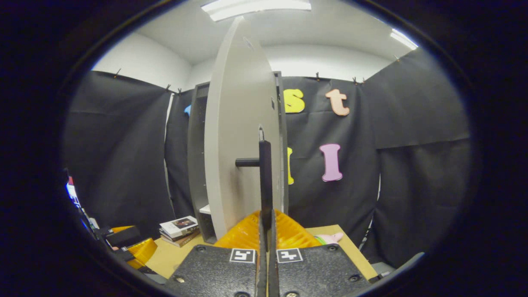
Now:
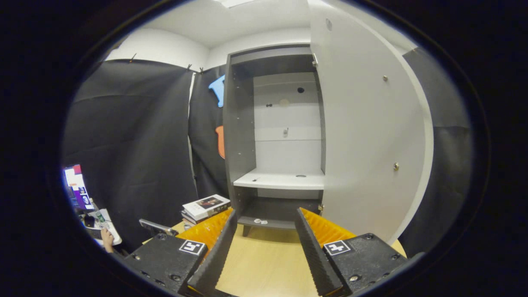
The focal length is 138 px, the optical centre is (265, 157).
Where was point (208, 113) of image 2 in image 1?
[182, 138]
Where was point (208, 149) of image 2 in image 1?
[182, 173]
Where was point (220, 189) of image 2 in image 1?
[194, 210]
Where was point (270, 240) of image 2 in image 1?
hidden
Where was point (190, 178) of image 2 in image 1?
[167, 199]
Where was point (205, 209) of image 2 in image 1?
[180, 229]
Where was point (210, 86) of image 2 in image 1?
[186, 109]
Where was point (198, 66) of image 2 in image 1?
[177, 86]
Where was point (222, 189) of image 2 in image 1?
[196, 210]
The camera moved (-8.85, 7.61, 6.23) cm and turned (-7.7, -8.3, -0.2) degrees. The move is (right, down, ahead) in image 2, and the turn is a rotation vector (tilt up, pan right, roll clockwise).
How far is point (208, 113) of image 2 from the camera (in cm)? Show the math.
Same point in image 1: (182, 138)
Lens distortion: too large to triangulate
Depth ≈ 105.0 cm
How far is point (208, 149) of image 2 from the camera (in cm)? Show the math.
Same point in image 1: (182, 173)
Lens distortion: too large to triangulate
Depth ≈ 105.8 cm
